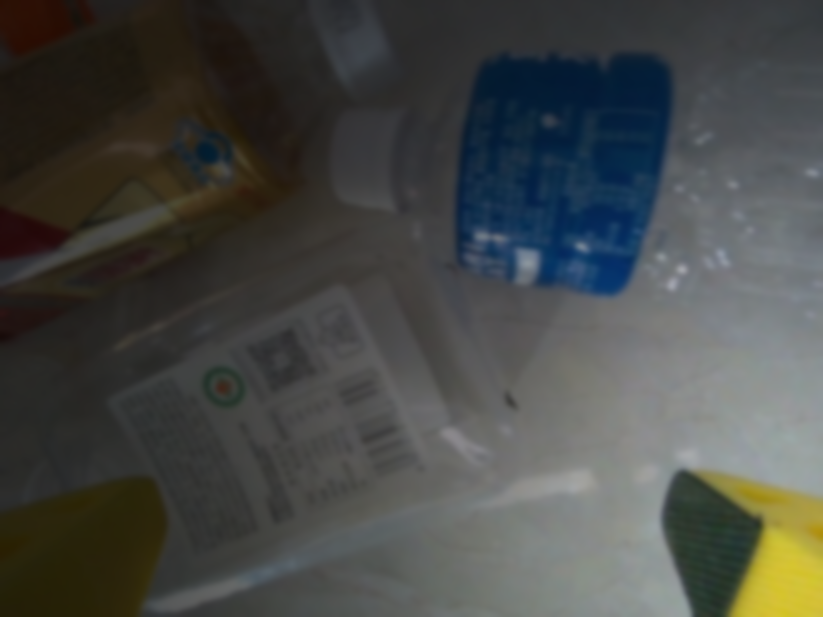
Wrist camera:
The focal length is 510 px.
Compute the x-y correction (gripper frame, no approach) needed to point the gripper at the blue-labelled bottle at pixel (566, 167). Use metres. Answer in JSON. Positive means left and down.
{"left_m": -0.035, "down_m": -0.051}
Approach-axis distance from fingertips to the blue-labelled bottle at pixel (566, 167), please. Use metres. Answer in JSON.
{"answer_m": 0.050}
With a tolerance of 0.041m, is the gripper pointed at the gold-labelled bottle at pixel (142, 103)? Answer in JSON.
{"answer": false}
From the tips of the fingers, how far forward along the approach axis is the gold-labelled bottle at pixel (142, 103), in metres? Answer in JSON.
{"answer_m": 0.066}
